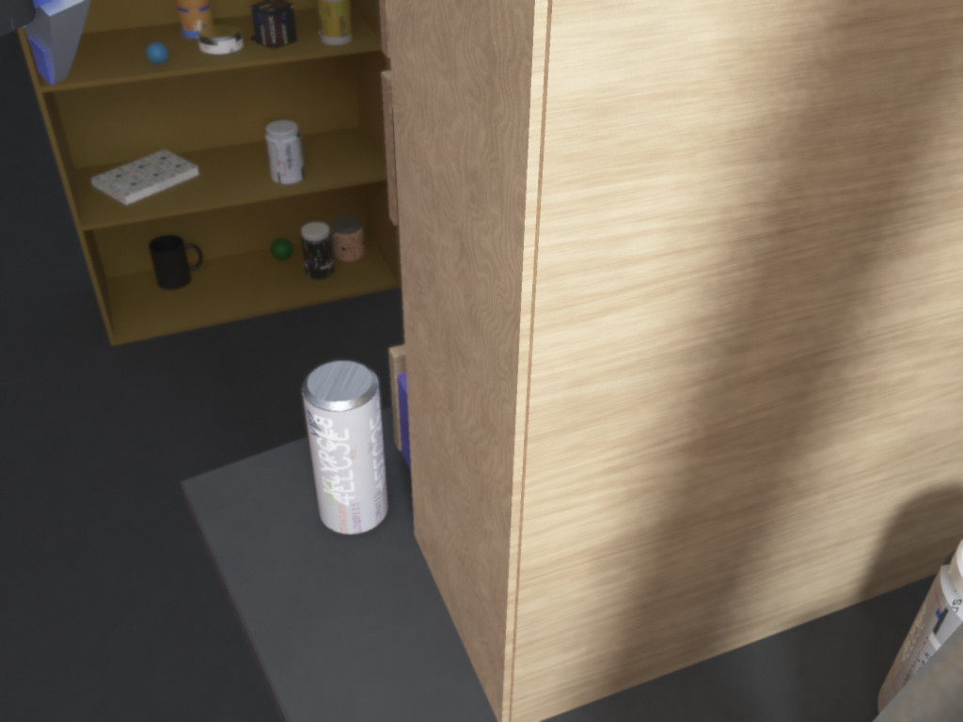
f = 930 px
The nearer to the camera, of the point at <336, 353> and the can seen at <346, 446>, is the can seen at <346, 446>.
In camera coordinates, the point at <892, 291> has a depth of 47 cm.
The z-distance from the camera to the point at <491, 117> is 37 cm.
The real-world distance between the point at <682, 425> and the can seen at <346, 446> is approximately 27 cm.
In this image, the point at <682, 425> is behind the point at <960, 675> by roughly 25 cm.
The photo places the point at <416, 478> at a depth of 66 cm.
